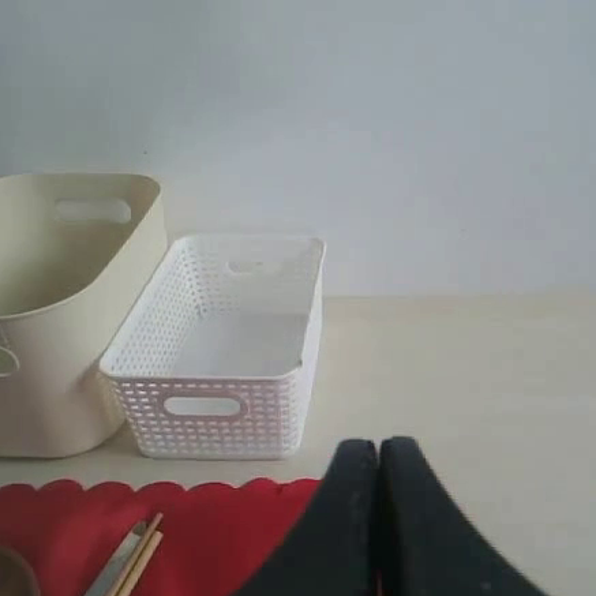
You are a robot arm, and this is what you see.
> Checking alignment with the cream bin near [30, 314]: does the arm go left or right?
Easy: left.
> how far forward must the claw go to be level with the cream bin
Roughly is fine.
The cream bin is 316 millimetres ahead.
